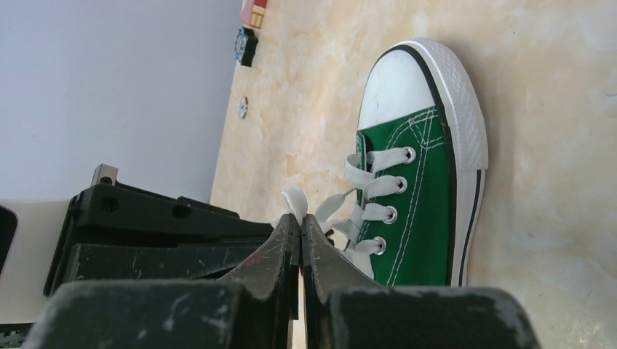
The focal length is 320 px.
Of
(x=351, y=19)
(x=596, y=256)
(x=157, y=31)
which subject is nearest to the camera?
(x=596, y=256)

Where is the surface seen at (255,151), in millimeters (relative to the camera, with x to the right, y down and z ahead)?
(-83, -39, 498)

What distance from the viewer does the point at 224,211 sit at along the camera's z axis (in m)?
0.219

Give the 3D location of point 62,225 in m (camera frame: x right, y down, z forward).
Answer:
(-0.120, 0.024, 0.152)

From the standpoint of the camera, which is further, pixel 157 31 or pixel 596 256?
pixel 157 31

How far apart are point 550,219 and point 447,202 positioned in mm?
48

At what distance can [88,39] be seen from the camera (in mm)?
548

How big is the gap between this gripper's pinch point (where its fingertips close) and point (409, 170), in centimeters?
6.6

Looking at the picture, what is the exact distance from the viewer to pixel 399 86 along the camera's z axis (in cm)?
18.6

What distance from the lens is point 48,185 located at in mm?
624

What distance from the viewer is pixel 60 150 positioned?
1.986ft

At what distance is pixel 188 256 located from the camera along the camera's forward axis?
155 mm

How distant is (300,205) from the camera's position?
13.5 centimetres

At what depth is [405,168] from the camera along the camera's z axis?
0.559 ft

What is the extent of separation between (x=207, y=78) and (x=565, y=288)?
66.5 cm

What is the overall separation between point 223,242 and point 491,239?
0.485 ft

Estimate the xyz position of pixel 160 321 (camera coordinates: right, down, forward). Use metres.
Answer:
(-0.015, 0.014, 0.031)

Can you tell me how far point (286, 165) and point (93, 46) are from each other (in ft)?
1.463

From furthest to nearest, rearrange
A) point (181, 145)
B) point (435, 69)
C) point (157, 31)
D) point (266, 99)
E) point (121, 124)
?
point (181, 145) → point (121, 124) → point (157, 31) → point (266, 99) → point (435, 69)

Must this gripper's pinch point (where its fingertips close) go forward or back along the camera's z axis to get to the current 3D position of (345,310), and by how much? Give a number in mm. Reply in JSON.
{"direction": "back", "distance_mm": 117}

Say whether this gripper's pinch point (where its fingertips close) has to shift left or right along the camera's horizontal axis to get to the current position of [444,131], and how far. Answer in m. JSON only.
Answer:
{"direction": "right", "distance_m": 0.074}

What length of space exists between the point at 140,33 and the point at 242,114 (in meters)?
0.249

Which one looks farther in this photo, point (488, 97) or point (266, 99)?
point (266, 99)

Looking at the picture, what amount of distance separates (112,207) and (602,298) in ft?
0.744

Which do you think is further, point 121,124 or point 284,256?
point 121,124

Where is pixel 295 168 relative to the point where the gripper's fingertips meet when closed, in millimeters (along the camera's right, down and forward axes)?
(-12, -30, 231)

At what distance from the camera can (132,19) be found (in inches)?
22.13
